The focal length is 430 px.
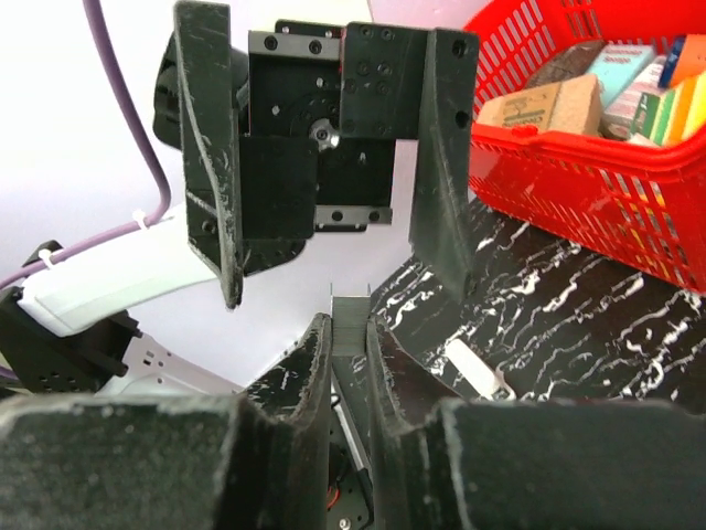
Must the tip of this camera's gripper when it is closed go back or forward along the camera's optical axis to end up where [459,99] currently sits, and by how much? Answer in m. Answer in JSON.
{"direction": "forward", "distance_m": 0.037}

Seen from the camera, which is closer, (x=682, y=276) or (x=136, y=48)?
(x=682, y=276)

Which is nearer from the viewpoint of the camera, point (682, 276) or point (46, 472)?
point (46, 472)

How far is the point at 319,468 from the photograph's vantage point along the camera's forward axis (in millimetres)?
83

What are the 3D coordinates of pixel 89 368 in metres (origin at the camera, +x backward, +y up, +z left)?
(-0.388, -0.089, 0.243)

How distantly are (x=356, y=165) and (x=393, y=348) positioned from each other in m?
0.134

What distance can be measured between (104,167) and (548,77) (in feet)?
2.114

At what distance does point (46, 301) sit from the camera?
1.125ft

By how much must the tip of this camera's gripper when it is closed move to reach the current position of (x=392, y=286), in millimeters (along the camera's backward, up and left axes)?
(-637, -11, -65)

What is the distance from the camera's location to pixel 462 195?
16.9 centimetres

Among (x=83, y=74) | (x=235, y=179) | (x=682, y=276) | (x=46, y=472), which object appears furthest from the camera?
(x=83, y=74)

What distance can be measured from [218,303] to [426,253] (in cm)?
66.6

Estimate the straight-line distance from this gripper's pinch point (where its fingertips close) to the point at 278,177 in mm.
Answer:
90

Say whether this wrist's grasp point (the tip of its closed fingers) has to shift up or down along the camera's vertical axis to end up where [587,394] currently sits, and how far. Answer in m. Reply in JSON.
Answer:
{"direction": "down", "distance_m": 0.114}

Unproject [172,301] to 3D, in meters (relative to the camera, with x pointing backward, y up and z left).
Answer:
(-0.764, -0.057, 0.328)

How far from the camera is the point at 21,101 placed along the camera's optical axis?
0.512m

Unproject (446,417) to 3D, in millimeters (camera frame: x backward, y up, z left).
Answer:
(-40, -14, -8)

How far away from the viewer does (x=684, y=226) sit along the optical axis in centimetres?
34.4

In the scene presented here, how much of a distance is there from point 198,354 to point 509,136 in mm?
682

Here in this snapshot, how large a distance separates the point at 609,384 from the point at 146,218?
0.472 meters

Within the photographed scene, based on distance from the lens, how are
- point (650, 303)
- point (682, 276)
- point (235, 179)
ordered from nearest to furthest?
point (235, 179), point (682, 276), point (650, 303)

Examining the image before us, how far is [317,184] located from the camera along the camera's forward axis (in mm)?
213

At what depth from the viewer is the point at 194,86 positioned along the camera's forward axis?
0.528ft

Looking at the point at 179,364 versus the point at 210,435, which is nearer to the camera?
the point at 210,435

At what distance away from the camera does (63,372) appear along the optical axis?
376 millimetres

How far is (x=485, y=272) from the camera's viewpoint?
65.9 cm

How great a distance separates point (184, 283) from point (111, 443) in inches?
13.02
